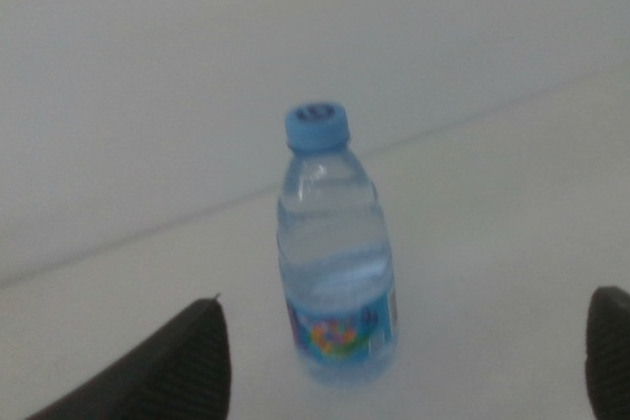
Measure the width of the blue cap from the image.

3.1 cm.

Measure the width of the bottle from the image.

6.3 cm.

